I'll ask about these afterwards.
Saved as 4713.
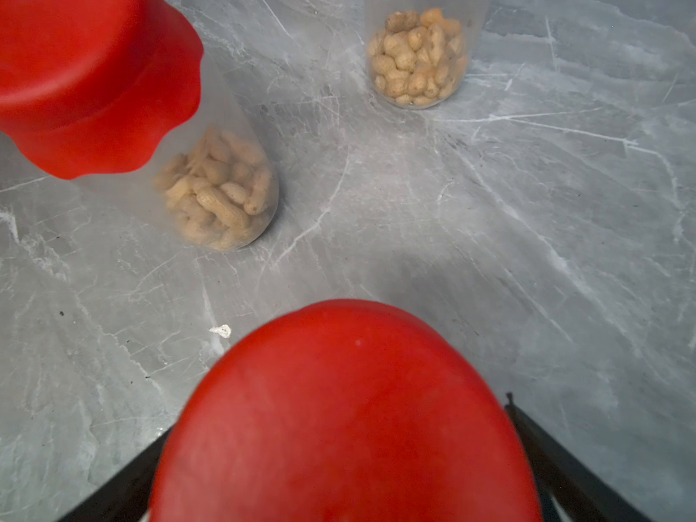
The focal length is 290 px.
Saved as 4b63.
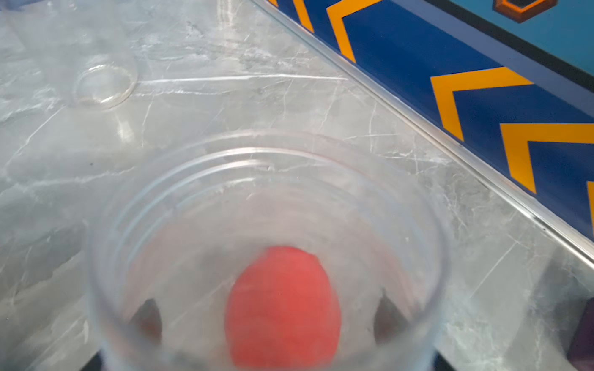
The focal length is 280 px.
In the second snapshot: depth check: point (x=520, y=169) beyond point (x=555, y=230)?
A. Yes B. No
A. Yes
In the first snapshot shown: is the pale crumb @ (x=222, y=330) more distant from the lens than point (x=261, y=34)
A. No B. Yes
A. No
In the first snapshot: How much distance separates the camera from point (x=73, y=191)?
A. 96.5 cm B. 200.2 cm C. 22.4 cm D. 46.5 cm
C. 22.4 cm
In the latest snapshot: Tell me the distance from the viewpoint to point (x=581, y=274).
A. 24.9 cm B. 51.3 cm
A. 24.9 cm
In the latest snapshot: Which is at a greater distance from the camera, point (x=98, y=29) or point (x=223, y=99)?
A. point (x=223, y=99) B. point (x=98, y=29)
A. point (x=223, y=99)
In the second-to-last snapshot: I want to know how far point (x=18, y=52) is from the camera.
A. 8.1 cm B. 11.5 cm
A. 8.1 cm
